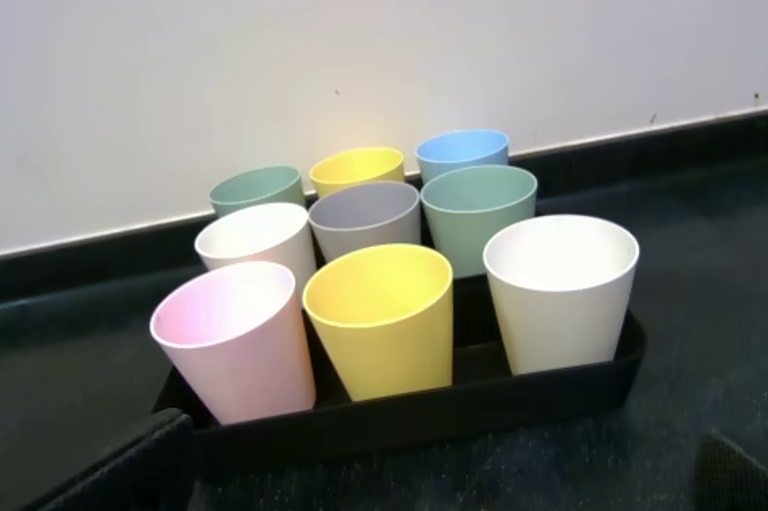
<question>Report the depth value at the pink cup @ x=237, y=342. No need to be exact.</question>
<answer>Somewhere near 10 in.</answer>
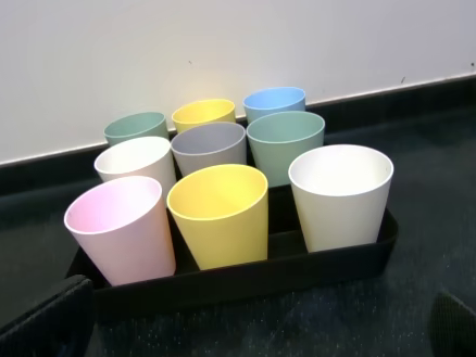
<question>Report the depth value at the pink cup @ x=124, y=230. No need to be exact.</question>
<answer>Somewhere near 10 in.</answer>
